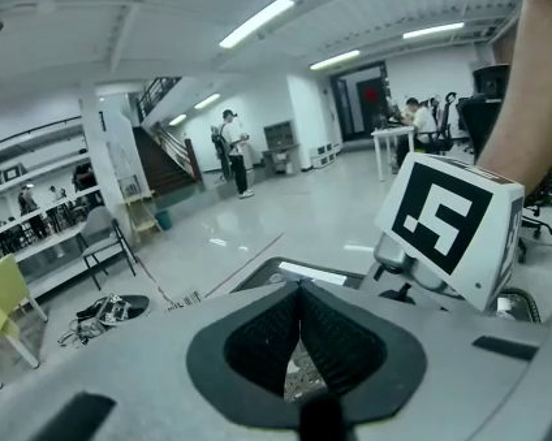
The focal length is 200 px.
Prompt: Please report the distance between the lens and pixel x=194, y=204. In feet, please.
Response: ~11.5 feet

Prompt: I want to know how far pixel x=231, y=56 is from pixel x=194, y=204. In feet, please.
Response: ~9.1 feet

Prompt: Give me the range from the camera to pixel x=253, y=165. In feet, please.
Response: ~16.6 feet

Prompt: From the camera, how far is pixel x=345, y=26 (feet)?
Response: ~8.0 feet

Prompt: Pixel x=162, y=26 and pixel x=388, y=126: which is further from the camera?
Response: pixel x=388, y=126

Prompt: Taking depth into account, what's the distance between pixel x=358, y=184 and pixel x=388, y=126 (feet)?
Response: ~4.0 feet

